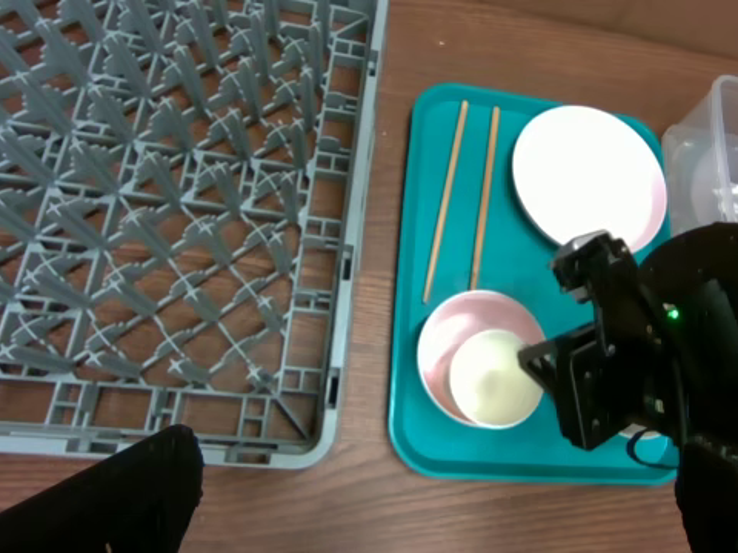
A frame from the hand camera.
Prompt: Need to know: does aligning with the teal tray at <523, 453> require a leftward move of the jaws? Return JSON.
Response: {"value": false}

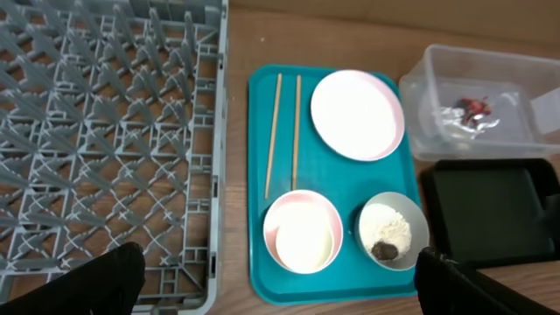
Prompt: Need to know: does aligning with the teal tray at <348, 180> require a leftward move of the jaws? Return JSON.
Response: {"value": false}

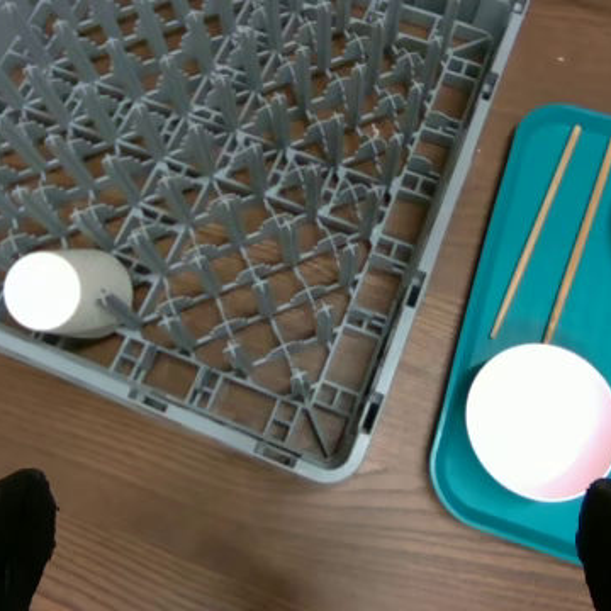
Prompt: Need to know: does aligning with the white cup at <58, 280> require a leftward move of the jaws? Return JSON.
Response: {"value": true}

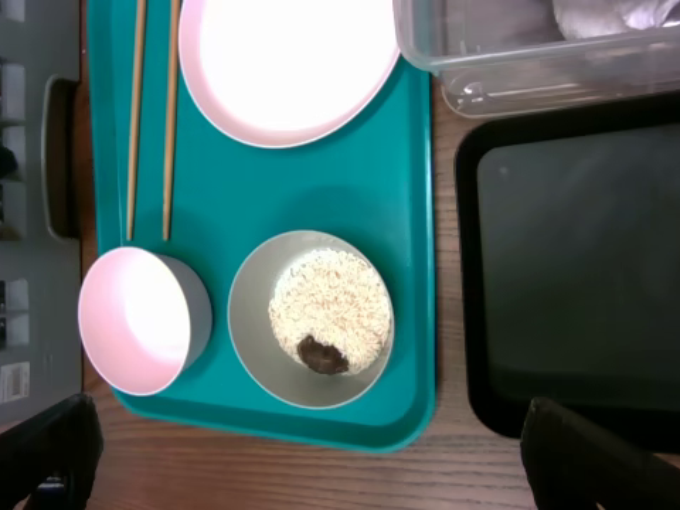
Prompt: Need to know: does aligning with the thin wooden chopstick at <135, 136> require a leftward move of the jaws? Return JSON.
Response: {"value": true}

